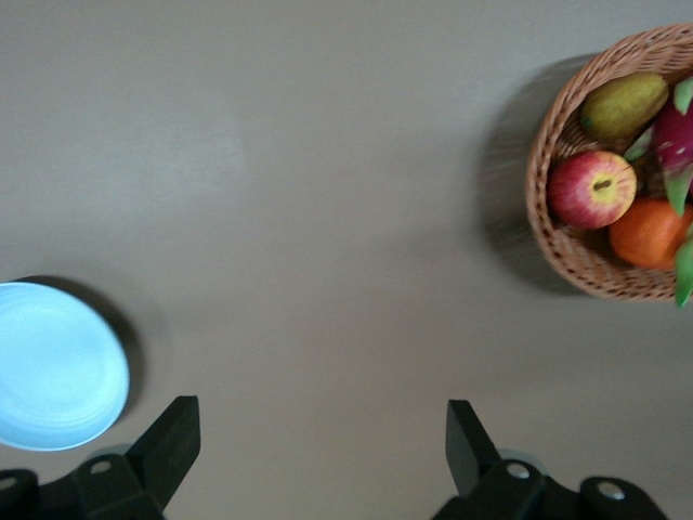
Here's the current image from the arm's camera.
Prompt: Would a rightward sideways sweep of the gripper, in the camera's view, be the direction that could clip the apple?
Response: yes

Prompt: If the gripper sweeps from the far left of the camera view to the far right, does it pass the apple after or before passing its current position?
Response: after

